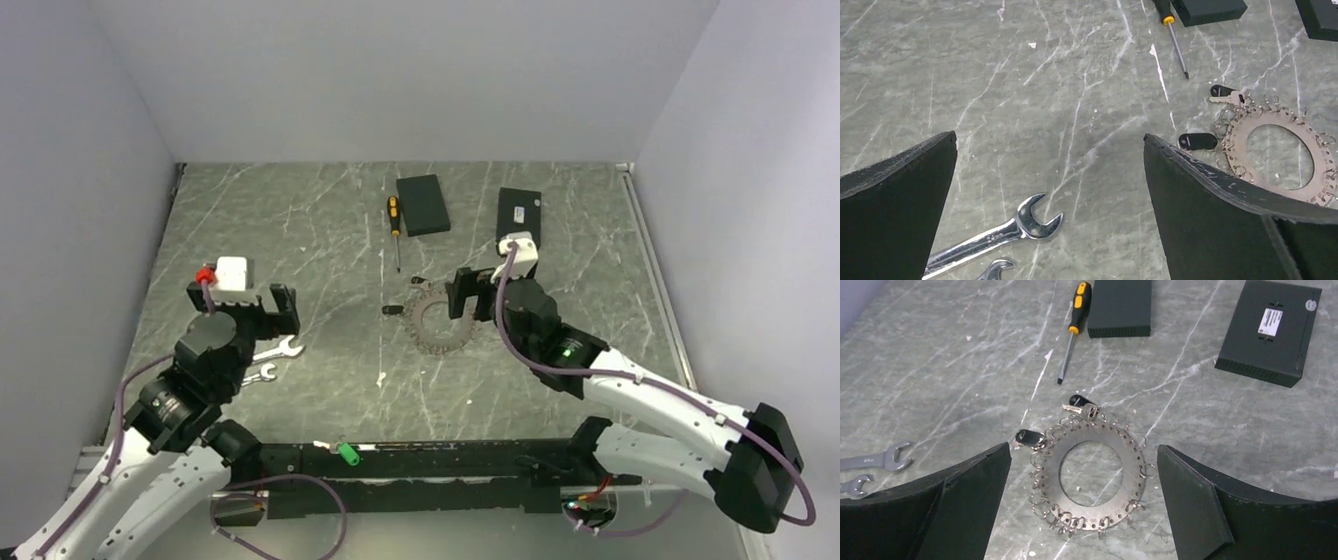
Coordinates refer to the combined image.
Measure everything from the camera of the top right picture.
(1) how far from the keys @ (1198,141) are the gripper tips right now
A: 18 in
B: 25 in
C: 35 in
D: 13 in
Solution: D: 13 in
